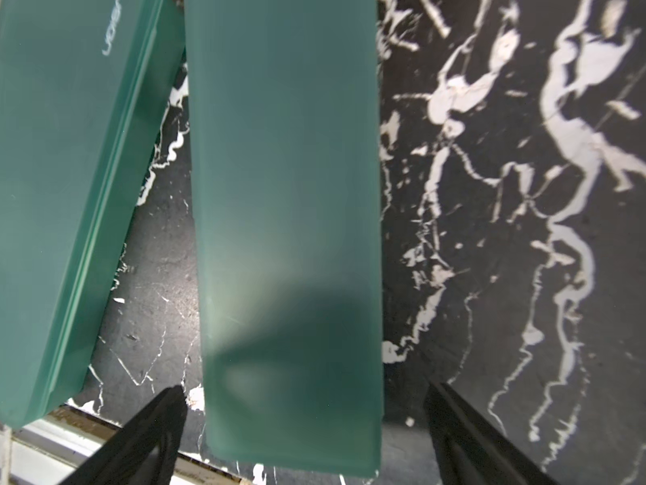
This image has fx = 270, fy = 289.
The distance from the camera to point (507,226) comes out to 12 centimetres.
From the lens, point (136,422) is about 7 centimetres away.
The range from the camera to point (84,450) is 14 centimetres.
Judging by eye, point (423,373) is 12 centimetres from the camera.
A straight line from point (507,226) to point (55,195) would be 20 centimetres long.
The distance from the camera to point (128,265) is 14 centimetres.
